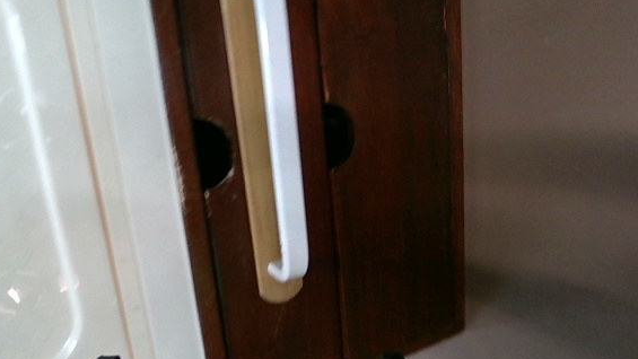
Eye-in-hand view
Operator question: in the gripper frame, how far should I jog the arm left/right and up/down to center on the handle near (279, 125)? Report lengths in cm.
right by 1.2 centimetres, up by 7.9 centimetres

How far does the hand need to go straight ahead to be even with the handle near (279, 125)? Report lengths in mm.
76 millimetres

